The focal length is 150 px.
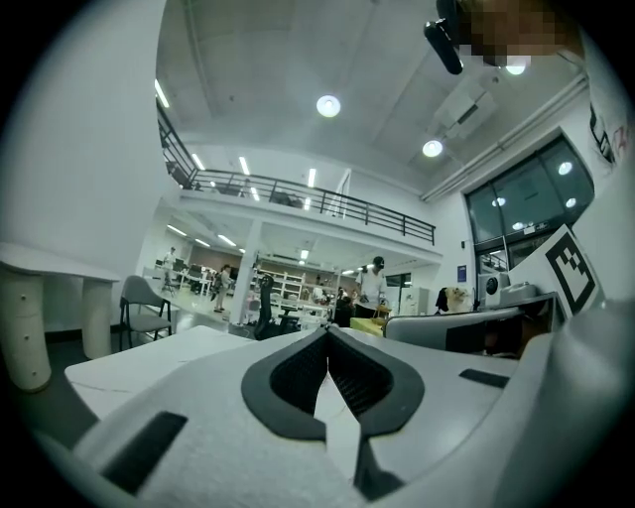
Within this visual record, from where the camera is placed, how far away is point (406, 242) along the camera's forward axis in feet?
12.70

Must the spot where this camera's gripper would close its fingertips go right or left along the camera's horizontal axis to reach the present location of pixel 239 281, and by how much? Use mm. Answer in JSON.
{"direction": "left", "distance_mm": 1684}

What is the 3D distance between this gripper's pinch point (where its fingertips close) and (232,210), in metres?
3.89

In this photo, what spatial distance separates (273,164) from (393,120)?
4.57 m

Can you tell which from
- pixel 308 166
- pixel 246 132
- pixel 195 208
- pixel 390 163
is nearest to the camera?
pixel 195 208

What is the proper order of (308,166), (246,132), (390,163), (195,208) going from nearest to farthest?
(195,208) < (246,132) < (390,163) < (308,166)

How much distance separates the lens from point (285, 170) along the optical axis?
565.3 centimetres

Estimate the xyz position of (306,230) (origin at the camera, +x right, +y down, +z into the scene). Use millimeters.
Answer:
(-365, -538, 3483)

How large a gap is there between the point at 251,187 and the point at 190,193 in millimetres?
1664

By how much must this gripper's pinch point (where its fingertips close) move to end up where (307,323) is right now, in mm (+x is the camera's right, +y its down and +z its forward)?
(-74, 267, 532)

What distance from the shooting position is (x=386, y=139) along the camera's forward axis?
3951 mm

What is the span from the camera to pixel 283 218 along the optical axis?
3.41 metres

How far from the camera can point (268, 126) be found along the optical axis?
12.279 ft

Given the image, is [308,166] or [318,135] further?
[308,166]

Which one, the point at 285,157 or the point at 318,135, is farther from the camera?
the point at 285,157

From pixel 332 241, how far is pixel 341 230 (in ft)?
2.42

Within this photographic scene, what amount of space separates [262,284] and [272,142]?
4434 mm

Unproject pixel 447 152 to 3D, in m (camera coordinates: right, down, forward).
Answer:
(3.649, -2.934, 3.067)

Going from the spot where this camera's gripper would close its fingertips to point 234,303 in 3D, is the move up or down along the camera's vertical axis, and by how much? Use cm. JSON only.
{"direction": "down", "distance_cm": 94.4}

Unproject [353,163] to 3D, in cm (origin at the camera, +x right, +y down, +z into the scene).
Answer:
(101.6, -287.2, 429.4)

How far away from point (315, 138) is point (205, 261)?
19.284 feet

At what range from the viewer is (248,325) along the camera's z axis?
275.1cm

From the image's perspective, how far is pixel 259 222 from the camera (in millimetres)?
3249

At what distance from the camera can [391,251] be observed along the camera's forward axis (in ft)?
12.98

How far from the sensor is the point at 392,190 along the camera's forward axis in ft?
15.12

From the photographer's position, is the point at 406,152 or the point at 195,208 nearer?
the point at 195,208

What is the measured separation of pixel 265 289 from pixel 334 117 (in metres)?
5.05
